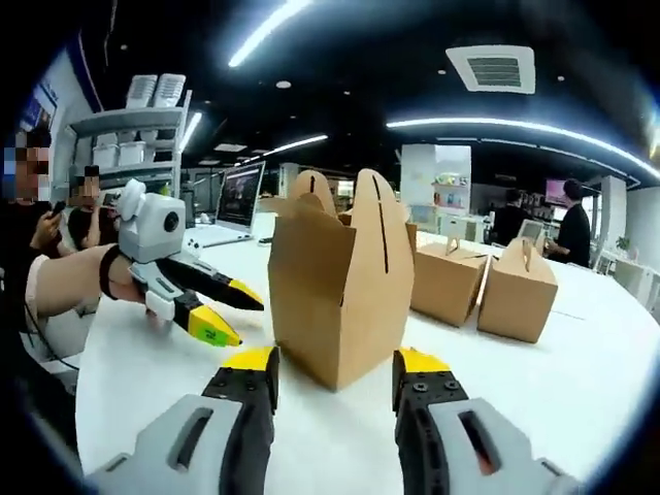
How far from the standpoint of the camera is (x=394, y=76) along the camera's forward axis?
85.79 inches

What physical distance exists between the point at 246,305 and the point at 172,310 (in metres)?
0.096

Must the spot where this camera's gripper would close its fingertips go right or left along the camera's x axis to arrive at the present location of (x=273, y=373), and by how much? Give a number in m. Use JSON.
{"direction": "left", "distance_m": 0.041}

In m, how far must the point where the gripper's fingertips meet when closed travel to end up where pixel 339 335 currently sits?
0.010

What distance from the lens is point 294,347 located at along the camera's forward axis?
0.178 metres

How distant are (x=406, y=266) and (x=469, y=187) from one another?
4.019 m

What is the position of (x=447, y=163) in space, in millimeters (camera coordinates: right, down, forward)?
(2118, -1615, 3489)

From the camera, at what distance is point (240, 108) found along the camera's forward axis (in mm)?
3227

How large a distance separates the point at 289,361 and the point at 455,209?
156.97 inches

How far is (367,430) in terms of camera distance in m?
0.112

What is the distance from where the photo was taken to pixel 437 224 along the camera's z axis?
2.982m

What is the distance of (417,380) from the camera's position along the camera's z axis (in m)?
0.071

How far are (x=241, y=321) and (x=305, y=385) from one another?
0.126 metres

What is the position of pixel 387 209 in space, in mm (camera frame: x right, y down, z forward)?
(38, -28, 152)

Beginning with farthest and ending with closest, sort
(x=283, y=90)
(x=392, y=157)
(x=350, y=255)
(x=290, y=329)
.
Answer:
1. (x=392, y=157)
2. (x=283, y=90)
3. (x=290, y=329)
4. (x=350, y=255)

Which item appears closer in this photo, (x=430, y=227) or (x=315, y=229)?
(x=315, y=229)

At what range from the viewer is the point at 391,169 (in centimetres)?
503.1

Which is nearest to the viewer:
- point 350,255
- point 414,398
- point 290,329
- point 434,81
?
point 414,398

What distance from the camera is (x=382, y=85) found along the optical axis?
2.459m

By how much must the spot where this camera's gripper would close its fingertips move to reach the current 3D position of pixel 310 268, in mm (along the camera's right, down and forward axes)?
(-27, -42, 18)

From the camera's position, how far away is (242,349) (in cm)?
19.1

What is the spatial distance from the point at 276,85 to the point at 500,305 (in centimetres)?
368.1

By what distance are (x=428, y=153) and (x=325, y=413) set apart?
5.354 m

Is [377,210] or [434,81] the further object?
[434,81]

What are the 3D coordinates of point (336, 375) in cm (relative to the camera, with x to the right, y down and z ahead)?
(0.2, 9.4, 14.2)

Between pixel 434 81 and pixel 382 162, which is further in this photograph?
pixel 382 162

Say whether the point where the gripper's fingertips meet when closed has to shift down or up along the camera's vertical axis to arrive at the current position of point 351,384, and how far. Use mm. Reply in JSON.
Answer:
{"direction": "down", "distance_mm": 59}
